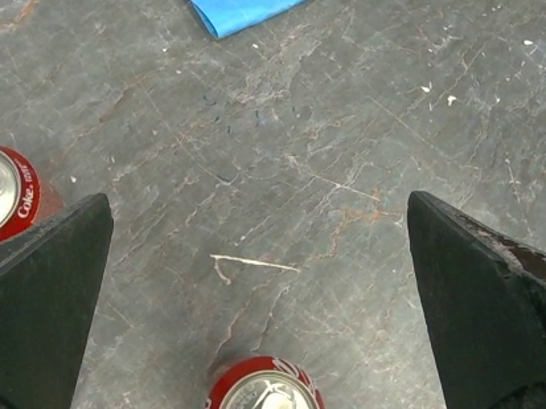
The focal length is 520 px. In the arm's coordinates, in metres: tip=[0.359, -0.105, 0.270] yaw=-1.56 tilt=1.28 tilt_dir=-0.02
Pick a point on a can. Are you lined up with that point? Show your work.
Can: pixel (263, 408)
Spot straight below the gripper: (226, 293)
Error right in the image: about 0.015 m
Error up in the image: about -0.066 m
Image right, in the arm's axes = (cos(yaw), sin(yaw)) = (cos(-1.56), sin(-1.56)) = (0.011, -1.000)
Image up, in the arm's axes = (-sin(yaw), cos(yaw)) = (1.000, 0.011)
Move = error right * image right + error up * image up = 0.015 * (0.011, -1.000) + (-0.066) * (1.000, 0.011) = (-0.066, -0.016) m
New position = tip + move = (0.359, -0.105) + (-0.066, -0.016) = (0.293, -0.121) m
Distance to move = sqrt((-0.066)^2 + (-0.016)^2) = 0.068 m
Lined up (within 0.02 m)? 0.068 >= 0.02, so no
